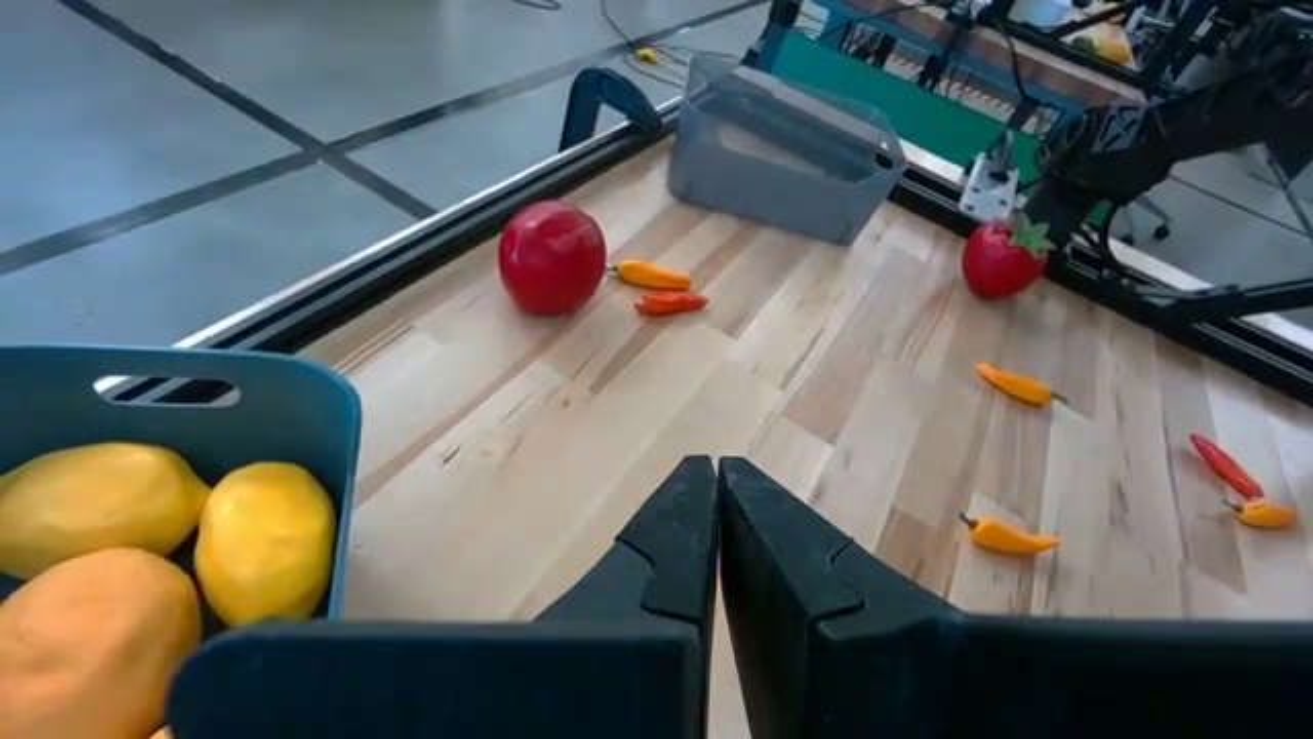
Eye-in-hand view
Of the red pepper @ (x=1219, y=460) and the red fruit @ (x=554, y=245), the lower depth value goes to the red fruit.
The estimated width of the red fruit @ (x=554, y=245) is 6.4cm.
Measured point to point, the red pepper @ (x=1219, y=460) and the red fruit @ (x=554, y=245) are 50.5cm apart.
